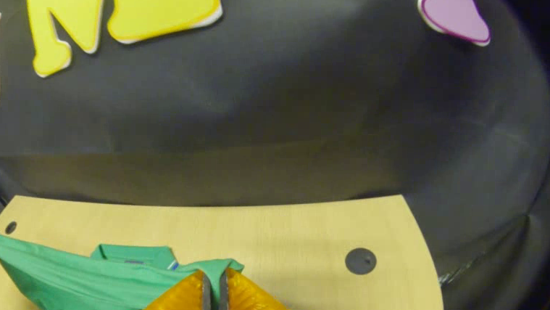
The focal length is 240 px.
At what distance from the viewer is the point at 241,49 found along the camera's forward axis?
0.235 meters

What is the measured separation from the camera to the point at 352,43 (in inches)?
9.33

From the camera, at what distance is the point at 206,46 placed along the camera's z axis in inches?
8.95

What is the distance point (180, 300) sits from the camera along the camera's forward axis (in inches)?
3.04

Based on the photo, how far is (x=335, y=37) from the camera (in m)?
0.232

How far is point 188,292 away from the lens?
0.086 m

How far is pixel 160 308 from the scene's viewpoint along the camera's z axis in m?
0.068

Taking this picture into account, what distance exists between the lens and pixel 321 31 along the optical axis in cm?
22.7

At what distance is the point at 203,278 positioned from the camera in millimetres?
105
